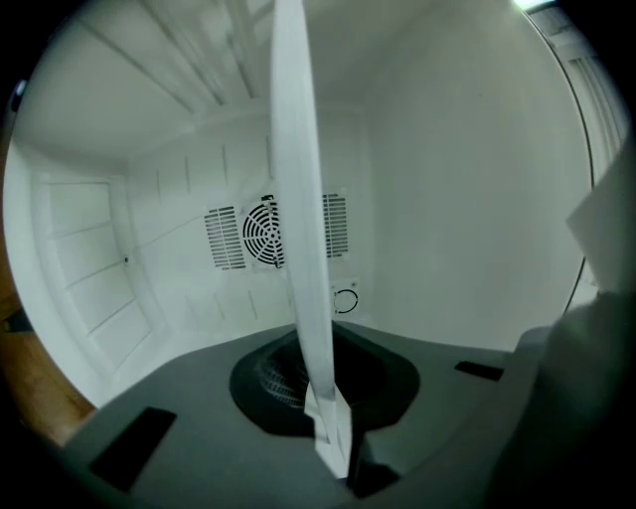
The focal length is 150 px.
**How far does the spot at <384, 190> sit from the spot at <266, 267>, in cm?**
roughly 19.8 centimetres

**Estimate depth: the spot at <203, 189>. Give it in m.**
roughly 0.169 metres

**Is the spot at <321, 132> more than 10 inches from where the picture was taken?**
no

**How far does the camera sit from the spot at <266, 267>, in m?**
roughly 0.213 metres

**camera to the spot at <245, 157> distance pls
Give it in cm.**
roughly 16.7 centimetres

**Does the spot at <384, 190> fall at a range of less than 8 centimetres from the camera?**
no

